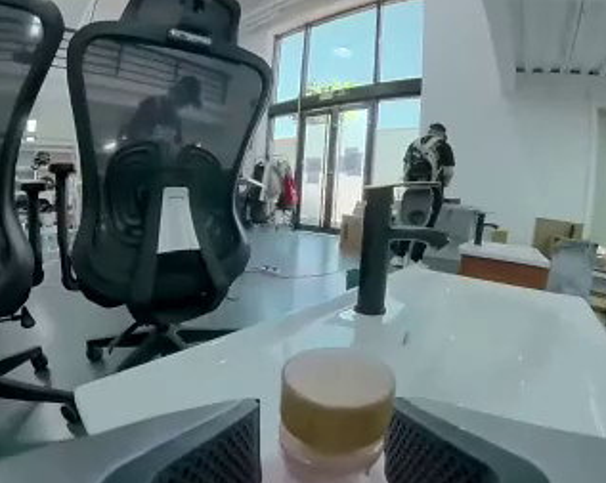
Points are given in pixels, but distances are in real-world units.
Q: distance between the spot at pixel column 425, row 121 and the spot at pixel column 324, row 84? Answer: roughly 2.23m
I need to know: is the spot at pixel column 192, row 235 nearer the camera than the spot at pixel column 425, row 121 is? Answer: yes
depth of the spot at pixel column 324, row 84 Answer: Roughly 5.05m from the viewpoint.
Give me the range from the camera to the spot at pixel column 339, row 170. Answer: Maybe 5.02m.
